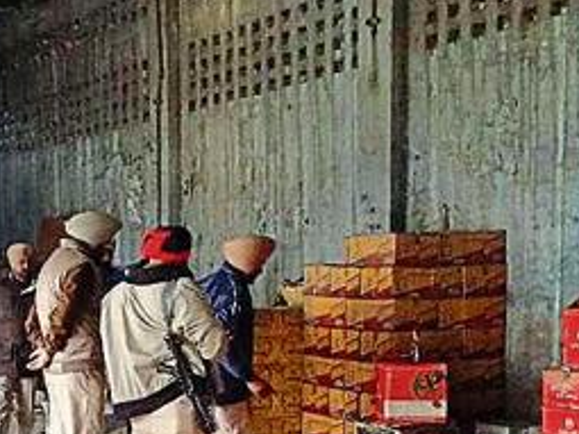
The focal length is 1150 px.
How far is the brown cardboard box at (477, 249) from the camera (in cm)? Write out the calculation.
Edges: (442, 252), (506, 250)
Real size ≈ 36.6 cm
Size in the image = √((506 - 442)² + (252 - 250)²) = 64 px
Depth = focal length · real size / size in the image = 1150 · 36.6 / 64 = 657.7 cm
